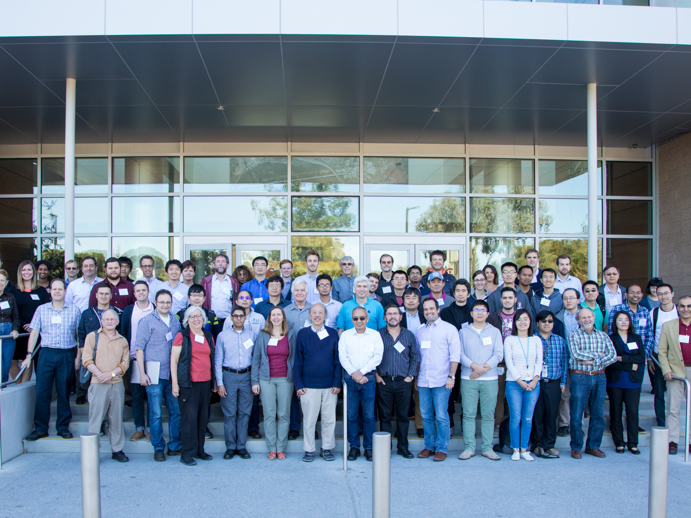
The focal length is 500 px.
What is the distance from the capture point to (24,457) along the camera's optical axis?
17.9 feet

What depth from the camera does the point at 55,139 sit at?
10.3 meters

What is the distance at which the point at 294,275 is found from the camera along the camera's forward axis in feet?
35.9

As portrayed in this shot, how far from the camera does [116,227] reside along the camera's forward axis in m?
10.7

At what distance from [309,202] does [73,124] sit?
490 cm

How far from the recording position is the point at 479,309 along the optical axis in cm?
568

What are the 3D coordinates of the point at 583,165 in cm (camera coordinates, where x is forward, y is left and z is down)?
(1166, -539, -212)

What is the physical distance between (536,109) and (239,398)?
281 inches

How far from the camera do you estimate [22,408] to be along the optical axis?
5634 millimetres

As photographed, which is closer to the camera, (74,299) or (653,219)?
(74,299)

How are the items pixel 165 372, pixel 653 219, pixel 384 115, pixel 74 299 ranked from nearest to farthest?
pixel 165 372, pixel 74 299, pixel 384 115, pixel 653 219

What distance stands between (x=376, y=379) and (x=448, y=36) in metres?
4.35

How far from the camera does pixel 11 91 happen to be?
7.73 m

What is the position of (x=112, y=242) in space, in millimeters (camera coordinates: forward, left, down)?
(10618, 5026, -352)

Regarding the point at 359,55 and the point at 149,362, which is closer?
the point at 149,362

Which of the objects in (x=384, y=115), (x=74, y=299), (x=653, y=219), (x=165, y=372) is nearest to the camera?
(x=165, y=372)

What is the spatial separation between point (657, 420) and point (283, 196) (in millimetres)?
7630

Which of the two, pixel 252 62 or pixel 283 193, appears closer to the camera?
pixel 252 62

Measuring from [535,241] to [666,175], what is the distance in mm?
3046

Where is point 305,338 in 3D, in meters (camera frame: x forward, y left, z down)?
(5.54, 0.44, 0.88)

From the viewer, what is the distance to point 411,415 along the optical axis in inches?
253

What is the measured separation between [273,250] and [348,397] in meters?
5.63

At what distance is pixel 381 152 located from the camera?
1105 cm
